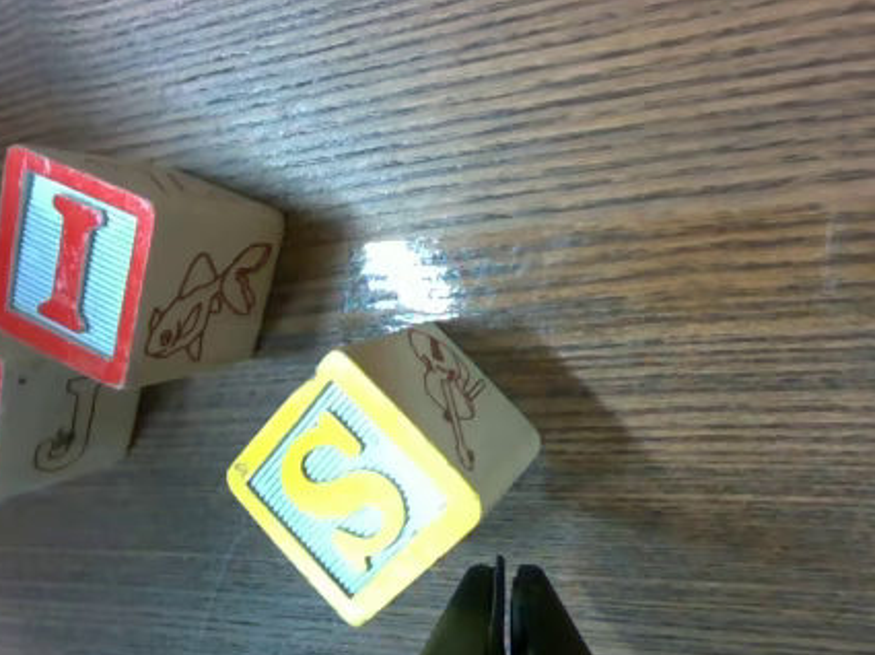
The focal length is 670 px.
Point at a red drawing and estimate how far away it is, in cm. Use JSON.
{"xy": [213, 291], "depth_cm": 10.9}
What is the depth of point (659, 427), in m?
0.11
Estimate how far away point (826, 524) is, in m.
0.10
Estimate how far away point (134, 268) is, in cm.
9.6
